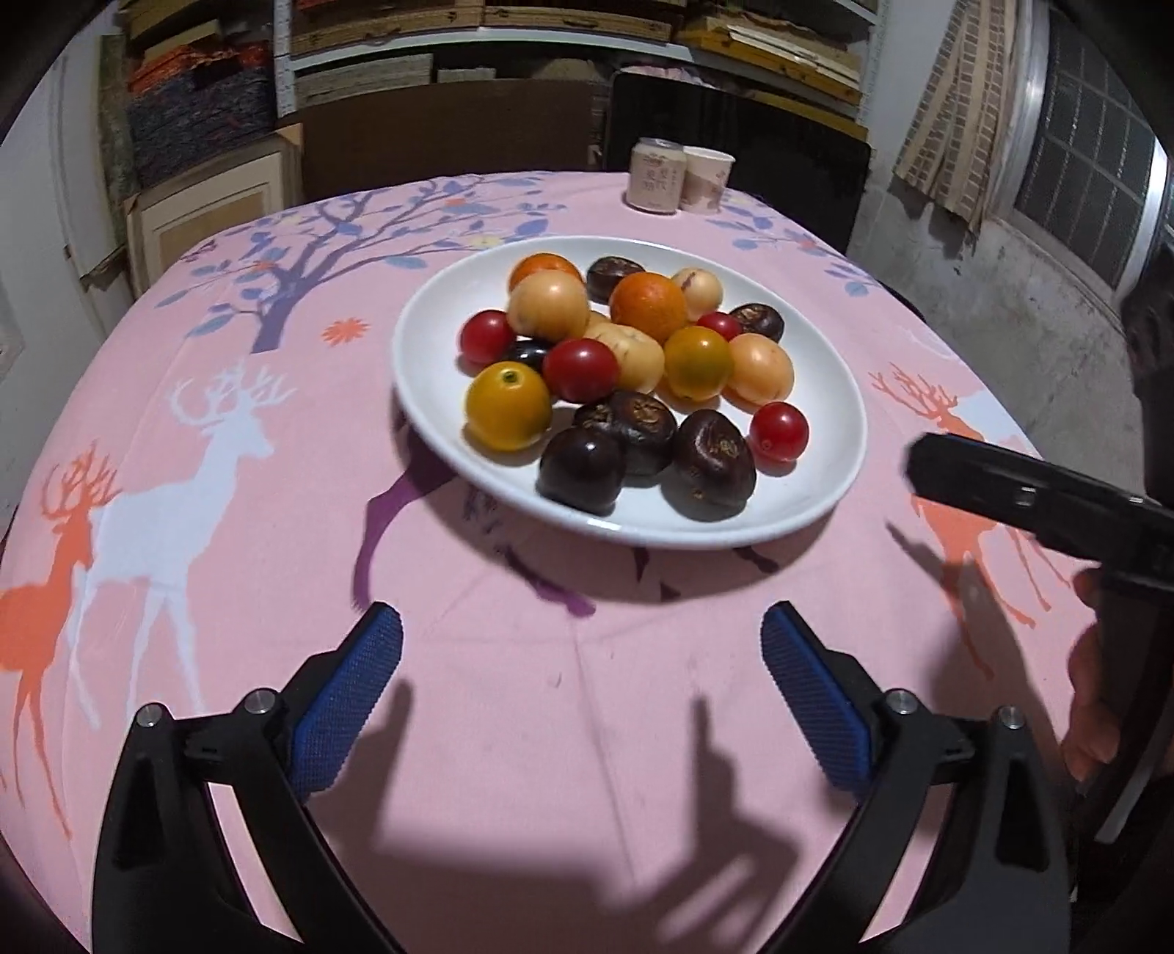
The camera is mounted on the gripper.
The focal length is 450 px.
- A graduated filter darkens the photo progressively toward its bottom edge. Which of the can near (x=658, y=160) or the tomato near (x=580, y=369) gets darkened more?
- The tomato
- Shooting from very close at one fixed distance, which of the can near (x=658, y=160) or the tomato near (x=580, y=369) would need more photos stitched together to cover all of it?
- The can
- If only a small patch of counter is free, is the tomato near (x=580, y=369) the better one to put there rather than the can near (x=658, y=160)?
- Yes
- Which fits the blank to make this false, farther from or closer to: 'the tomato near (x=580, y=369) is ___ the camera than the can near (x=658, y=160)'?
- Farther from
